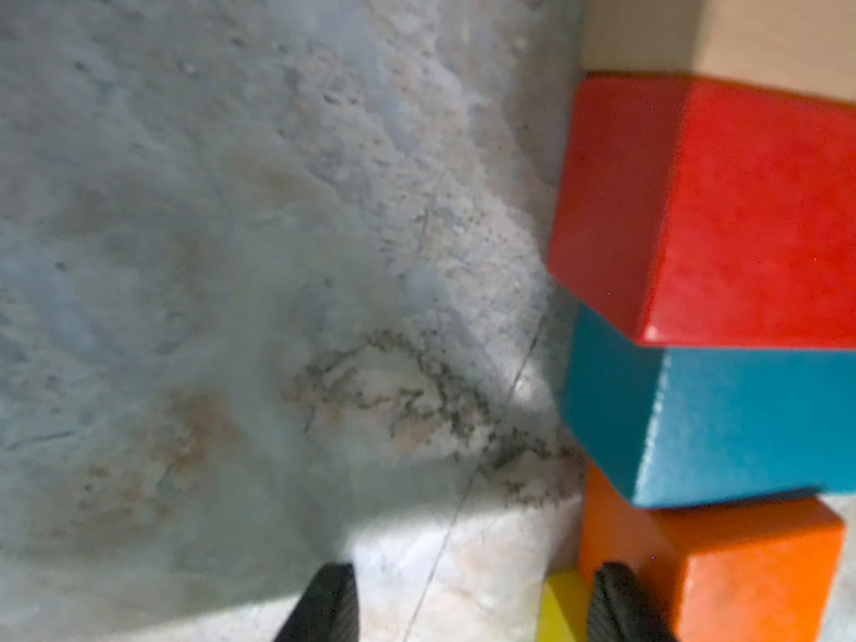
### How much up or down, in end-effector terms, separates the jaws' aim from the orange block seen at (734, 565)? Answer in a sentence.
Looking through the wrist camera, the vertical separation between the gripper's forward line and the orange block seen at (734, 565) is 1.5 centimeters up.

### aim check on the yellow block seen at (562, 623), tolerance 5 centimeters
Yes

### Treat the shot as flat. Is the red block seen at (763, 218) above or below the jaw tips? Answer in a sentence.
The red block seen at (763, 218) appears above the jaw tips in the shot.

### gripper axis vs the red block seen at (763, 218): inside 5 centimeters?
No

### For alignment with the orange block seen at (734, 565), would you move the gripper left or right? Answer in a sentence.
Relative to the gripper, the orange block seen at (734, 565) is on the right.

